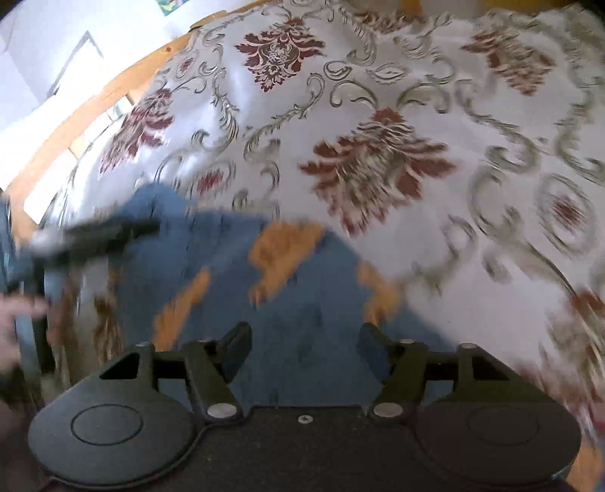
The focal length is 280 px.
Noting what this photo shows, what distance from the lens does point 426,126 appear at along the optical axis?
0.971 feet

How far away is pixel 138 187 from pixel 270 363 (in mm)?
309

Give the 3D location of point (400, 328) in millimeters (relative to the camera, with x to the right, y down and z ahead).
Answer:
(62, 44, 174)

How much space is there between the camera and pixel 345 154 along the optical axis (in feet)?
1.001

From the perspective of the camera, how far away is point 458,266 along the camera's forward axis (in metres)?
0.190

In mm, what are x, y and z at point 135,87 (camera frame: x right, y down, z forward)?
(-393, -400, 472)

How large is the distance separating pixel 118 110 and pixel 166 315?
0.521m

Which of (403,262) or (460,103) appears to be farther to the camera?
(460,103)

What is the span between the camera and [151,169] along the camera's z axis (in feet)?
1.133

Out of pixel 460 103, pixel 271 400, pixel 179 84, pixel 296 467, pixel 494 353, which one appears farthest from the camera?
pixel 179 84

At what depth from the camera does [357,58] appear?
36.1 cm

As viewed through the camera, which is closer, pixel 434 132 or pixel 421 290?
pixel 421 290

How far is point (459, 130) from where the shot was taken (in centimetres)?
27.4

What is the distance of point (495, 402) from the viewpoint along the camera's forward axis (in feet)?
0.167

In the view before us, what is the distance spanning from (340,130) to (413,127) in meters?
0.094

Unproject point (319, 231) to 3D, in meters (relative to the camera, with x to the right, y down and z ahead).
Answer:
(0.011, -0.026, 0.246)

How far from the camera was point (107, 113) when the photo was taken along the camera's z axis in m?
0.433

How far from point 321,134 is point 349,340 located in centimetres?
26.7

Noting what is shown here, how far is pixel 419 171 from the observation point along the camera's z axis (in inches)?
9.80

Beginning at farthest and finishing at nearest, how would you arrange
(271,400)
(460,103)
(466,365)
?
(460,103), (271,400), (466,365)

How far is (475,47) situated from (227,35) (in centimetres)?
44.3

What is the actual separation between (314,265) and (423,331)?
99mm
